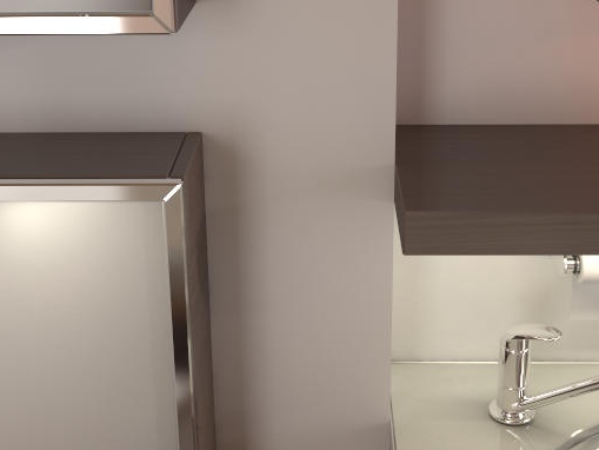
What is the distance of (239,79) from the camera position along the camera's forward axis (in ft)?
3.90

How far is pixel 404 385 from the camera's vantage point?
144cm

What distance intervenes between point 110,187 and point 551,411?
67 centimetres

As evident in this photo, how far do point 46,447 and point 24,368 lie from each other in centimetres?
10

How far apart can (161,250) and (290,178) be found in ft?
0.68

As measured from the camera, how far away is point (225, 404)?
1.36m

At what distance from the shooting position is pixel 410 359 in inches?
58.9

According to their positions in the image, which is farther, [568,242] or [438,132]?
[438,132]

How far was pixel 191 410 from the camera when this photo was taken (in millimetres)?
1166

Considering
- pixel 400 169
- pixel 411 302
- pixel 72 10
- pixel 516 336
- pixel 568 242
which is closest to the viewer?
pixel 72 10

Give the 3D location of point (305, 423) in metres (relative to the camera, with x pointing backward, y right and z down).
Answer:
(-1.36, 0.01, 0.25)

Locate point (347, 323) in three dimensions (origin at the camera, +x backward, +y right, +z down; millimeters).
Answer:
(-1306, 60, 121)

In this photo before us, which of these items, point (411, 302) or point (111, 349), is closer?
point (111, 349)

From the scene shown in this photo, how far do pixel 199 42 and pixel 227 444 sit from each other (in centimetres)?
53

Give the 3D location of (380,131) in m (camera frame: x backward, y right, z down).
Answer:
(-1.21, 0.09, -0.11)

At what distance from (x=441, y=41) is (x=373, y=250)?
283mm

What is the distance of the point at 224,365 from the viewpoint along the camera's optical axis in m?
1.33

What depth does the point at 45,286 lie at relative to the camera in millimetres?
1118

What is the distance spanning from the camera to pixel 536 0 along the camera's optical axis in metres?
1.29

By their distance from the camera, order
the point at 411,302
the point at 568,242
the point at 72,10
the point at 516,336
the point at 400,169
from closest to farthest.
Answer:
the point at 72,10 → the point at 568,242 → the point at 400,169 → the point at 516,336 → the point at 411,302

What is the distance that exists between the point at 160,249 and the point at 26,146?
0.21 meters

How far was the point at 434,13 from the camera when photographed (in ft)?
4.27

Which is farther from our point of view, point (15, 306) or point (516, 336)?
point (516, 336)
